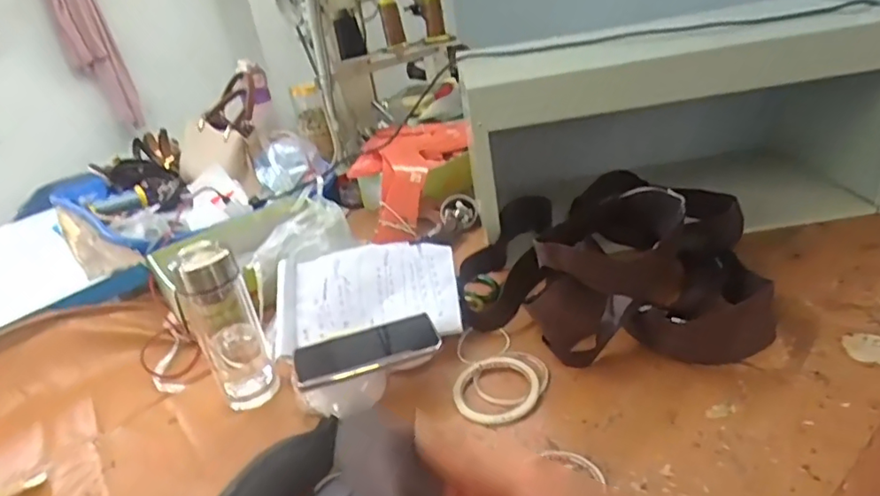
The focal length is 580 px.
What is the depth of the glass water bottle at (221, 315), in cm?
67.6
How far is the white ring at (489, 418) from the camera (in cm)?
64.4
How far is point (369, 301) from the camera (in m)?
0.748
